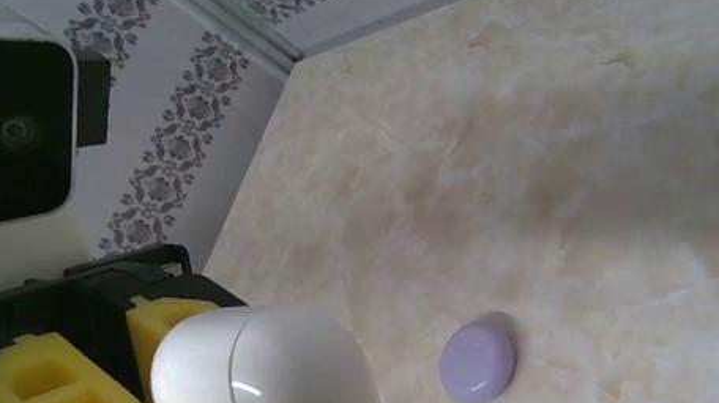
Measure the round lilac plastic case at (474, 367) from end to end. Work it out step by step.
Physical size ~ 4.8 cm
Endpoints: (458, 400), (495, 327)
Apparent size = sqrt((495 - 458)**2 + (400 - 327)**2) = 82 px
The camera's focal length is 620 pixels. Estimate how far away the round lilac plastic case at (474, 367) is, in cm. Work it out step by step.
Distance = focal length * physical size / apparent size = 620 * 4.8 / 82 = 36.3 cm
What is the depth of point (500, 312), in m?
0.392
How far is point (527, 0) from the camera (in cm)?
50.6
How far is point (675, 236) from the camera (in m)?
0.327
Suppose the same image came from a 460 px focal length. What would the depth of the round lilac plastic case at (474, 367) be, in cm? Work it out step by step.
Distance = focal length * physical size / apparent size = 460 * 4.8 / 82 = 26.9 cm
